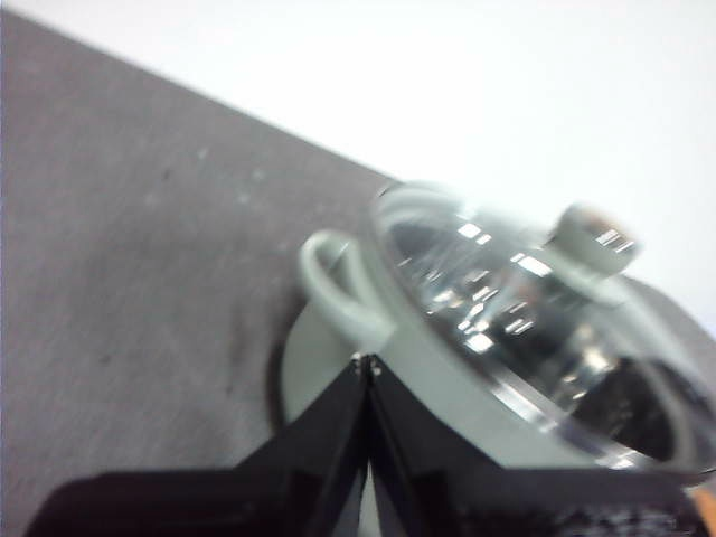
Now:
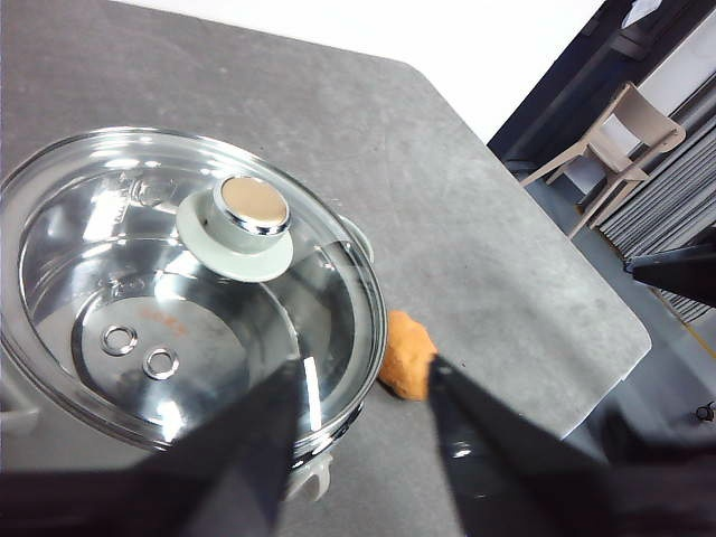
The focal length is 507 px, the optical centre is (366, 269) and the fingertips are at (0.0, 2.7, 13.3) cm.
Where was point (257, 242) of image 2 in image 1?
[603, 257]
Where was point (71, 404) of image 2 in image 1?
[439, 325]
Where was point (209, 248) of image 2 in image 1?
[556, 257]
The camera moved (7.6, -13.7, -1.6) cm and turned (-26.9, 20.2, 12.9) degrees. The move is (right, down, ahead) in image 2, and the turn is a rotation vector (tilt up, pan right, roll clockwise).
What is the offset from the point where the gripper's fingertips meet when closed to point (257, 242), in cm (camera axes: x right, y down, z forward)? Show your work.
Match in image 1: (603, 257)
Lens distortion: small
Without the rotation = (603, 257) rotated by (26.9, -20.2, -12.9) degrees = (389, -28)
Disparity in y = -28 - 242 = -270 px
Pixels from centre = -28 - 269 = -297 px
Depth = (focal length × move down - pixels from centre × move ahead) / disparity = (507 × (-13.7) - (-297) × (-1.6)) / (-270) = (-6945.9 - 475.2) / (-270) = -7421.1 / (-270) = 27.5 cm
Right of the camera = (x - centre x) × depth / focal length = (257 - 366) × 27.5 / 507 = -5.9 cm
Down from the camera = (y - centre y) × depth / focal length = (242 - 269) × 27.5 / 507 = -1.5 cm
From the fingertips = (right, down, depth) - fingertips = (-5.9, -1.5, 27.5) - (0.0, 2.7, 13.3) = (-5.9, -4.2, 14.2) cm
Would closing now pinch that exact spot? no
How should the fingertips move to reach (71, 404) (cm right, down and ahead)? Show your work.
Match in image 1: (439, 325)
Lens distortion: small
Without the rotation = (439, 325) rotated by (26.9, -20.2, -12.9) degrees = (238, 79)
Disparity in y = 79 - 404 = -325 px
Pixels from centre = 79 - 269 = -190 px
Depth = (focal length × move down - pixels from centre × move ahead) / disparity = (507 × (-13.7) - (-190) × (-1.6)) / (-325) = (-6945.9 - 304) / (-325) = -7249.9 / (-325) = 22.3 cm
Right of the camera = (x - centre x) × depth / focal length = (71 - 366) × 22.3 / 507 = -13.0 cm
Down from the camera = (y - centre y) × depth / focal length = (404 - 269) × 22.3 / 507 = 5.9 cm
From the fingertips = (right, down, depth) - fingertips = (-13.0, 5.9, 22.3) - (0.0, 2.7, 13.3) = (-13.0, 3.2, 9.0) cm
Would closing now pinch that exact spot? no
